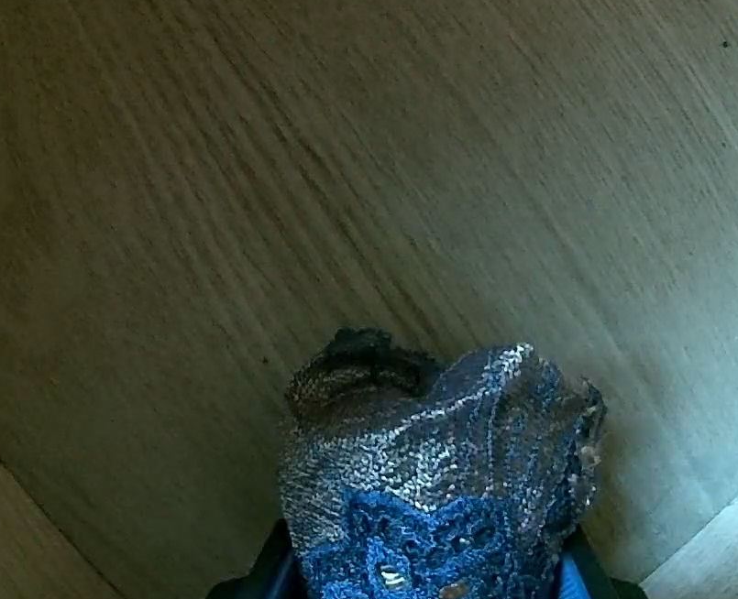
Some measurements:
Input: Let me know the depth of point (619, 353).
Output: 11.2 centimeters.
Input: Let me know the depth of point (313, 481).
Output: 8.9 centimeters.
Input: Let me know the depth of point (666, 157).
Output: 11.0 centimeters.
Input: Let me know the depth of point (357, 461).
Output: 8.6 centimeters.
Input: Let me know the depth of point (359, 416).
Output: 9.1 centimeters.
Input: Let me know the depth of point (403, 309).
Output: 11.3 centimeters.
